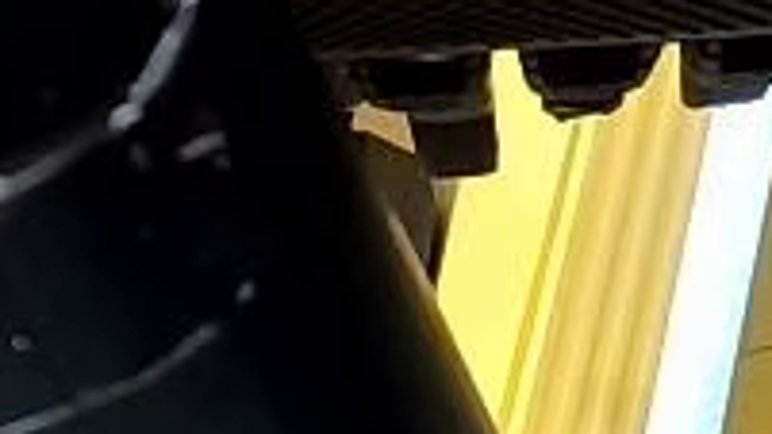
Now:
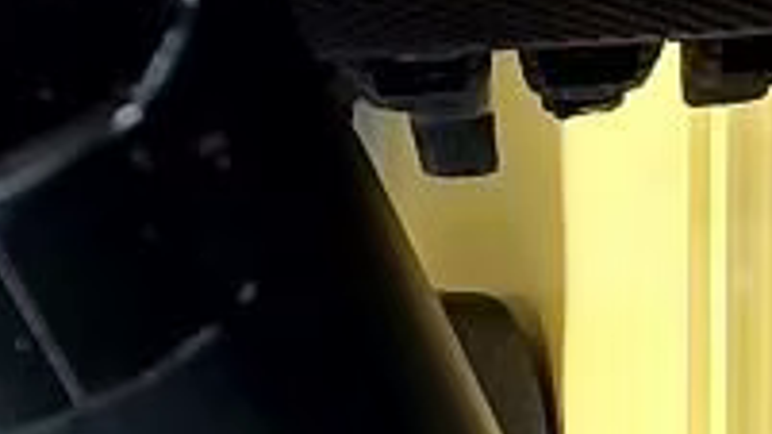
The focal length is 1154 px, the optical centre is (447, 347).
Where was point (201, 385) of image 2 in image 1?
on the gripper
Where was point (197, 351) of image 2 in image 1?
on the gripper
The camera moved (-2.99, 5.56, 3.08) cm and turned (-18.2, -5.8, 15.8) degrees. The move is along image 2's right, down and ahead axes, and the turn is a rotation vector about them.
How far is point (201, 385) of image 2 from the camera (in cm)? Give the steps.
Match in image 1: it moves with the camera, so can't triangulate
Estimated depth ≈ 6.3 cm
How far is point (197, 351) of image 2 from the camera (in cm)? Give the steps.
Match in image 1: it moves with the camera, so can't triangulate
Estimated depth ≈ 6.2 cm
